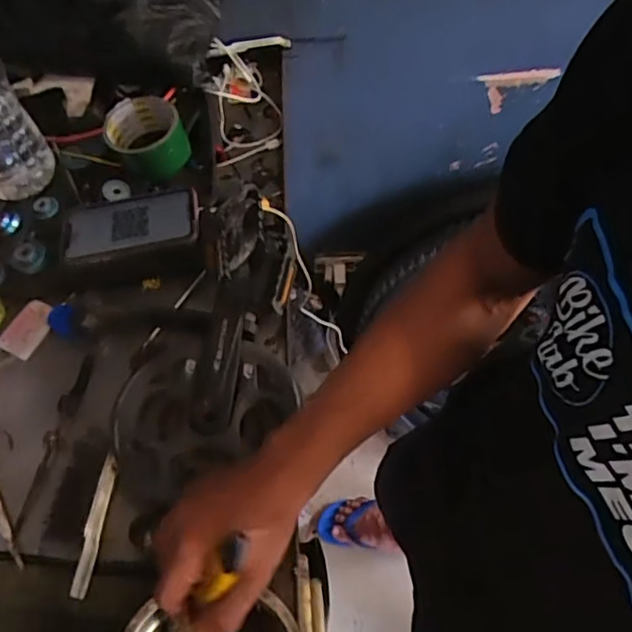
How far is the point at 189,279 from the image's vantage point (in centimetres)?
68.2

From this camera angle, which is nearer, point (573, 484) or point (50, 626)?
point (573, 484)

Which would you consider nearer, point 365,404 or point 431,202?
point 365,404

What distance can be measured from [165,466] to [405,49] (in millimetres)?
728

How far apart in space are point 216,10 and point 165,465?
1.951ft

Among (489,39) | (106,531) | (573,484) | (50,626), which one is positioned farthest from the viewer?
(489,39)

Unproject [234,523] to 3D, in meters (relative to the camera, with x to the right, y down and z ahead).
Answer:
(-0.058, 0.147, 0.421)

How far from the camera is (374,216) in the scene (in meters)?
1.204

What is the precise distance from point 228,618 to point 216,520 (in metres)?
0.072

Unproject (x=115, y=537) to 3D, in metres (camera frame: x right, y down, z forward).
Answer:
(-0.190, 0.210, 0.563)

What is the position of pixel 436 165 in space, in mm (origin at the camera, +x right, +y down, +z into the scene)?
(228, -283, 1120)

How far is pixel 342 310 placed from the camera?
1384 mm

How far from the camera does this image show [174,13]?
72.1 cm

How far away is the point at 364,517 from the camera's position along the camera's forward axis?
131.1 centimetres

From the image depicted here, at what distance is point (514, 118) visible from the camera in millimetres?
1032

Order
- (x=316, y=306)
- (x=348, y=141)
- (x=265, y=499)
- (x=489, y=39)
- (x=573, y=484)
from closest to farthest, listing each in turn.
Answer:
1. (x=573, y=484)
2. (x=265, y=499)
3. (x=489, y=39)
4. (x=348, y=141)
5. (x=316, y=306)

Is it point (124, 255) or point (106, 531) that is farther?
point (124, 255)

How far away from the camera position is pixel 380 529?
1302mm

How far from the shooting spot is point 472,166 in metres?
1.125

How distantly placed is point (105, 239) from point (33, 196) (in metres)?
0.118

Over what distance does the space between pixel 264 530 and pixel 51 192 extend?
49.2 cm

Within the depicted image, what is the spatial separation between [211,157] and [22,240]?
0.269 metres

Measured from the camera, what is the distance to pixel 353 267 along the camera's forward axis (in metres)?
1.353
